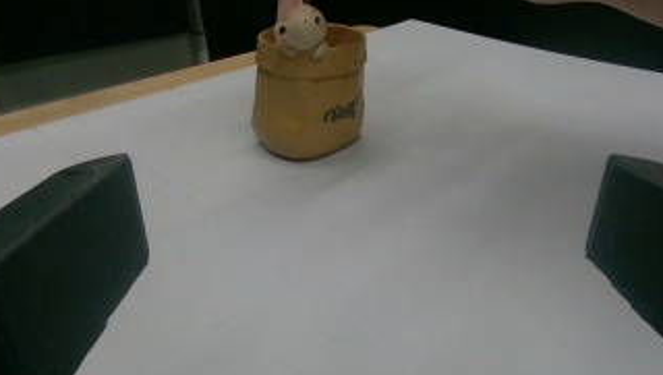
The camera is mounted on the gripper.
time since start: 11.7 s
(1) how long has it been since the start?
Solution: 11.7 s
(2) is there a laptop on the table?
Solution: no, there's no laptop
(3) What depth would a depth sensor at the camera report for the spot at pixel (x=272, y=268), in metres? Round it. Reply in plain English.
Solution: That's 0.23 m.
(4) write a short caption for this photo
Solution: a pouch-shaped container with a little animal figure peeking over its rim sits on a white table between two dark gripper fingers.
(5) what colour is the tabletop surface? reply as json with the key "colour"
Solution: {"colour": "white"}
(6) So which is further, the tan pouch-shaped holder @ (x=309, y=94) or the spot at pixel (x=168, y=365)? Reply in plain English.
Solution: I'd go with the tan pouch-shaped holder @ (x=309, y=94).
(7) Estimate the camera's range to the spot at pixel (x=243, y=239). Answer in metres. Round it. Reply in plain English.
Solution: Depth: 0.25 m.
